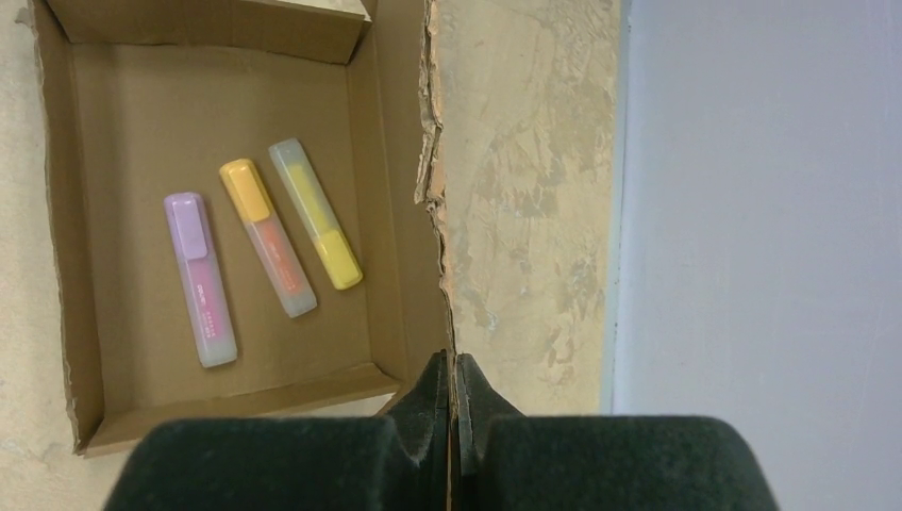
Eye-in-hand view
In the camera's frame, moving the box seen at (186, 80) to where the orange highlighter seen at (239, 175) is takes 1.5 inches right, 2.6 inches down and 0.1 inches back.
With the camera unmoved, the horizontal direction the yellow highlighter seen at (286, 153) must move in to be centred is right.
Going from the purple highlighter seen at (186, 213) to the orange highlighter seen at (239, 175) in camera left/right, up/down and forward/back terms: 1.2 inches right, 1.1 inches up and 0.4 inches forward.
